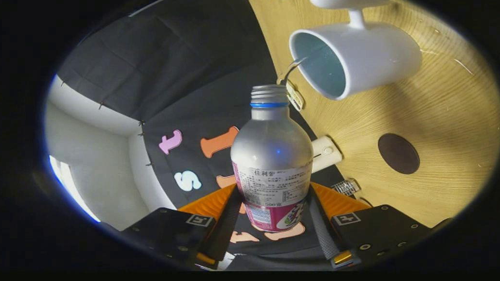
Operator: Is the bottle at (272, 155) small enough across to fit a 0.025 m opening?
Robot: No
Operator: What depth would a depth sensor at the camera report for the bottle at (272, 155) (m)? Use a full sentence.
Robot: Measured from the camera, the bottle at (272, 155) is 0.095 m away.
